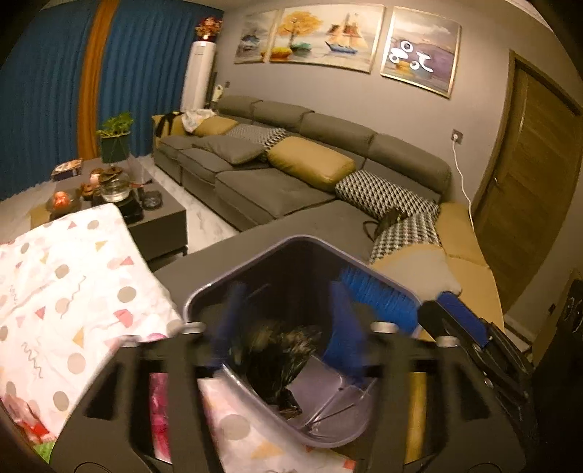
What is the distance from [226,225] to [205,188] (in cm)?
33.2

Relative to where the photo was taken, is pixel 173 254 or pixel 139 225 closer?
pixel 139 225

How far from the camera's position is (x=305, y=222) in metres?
1.061

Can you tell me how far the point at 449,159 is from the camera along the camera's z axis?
4.236 feet

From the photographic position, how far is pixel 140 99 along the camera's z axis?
2.062 meters

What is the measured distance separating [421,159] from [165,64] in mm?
3245

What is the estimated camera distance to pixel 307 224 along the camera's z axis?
1.046 m

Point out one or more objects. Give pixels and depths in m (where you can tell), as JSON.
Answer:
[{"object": "blue-bristled brush", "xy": [375, 295], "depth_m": 0.297}, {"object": "grey sectional sofa", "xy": [291, 189], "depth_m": 1.415}, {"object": "purple-grey dustpan-like bin", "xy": [254, 262], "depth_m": 0.296}, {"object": "patterned white cloth", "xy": [73, 291]}, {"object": "dark coffee table", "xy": [157, 222], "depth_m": 0.814}]

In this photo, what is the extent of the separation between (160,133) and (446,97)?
279.4 cm

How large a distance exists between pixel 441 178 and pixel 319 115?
44.48 inches

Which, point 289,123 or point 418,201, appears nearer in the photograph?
point 418,201

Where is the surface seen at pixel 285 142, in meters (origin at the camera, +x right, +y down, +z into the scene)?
(-0.034, -0.710, 1.676)

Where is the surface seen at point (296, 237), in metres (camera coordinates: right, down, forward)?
(0.010, 0.008, 0.345)

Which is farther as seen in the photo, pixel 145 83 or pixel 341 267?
pixel 145 83

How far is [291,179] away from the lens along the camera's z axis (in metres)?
1.577

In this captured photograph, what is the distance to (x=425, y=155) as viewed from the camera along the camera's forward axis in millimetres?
1312

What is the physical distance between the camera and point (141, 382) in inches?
1.93

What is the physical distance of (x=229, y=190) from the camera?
1.348 m
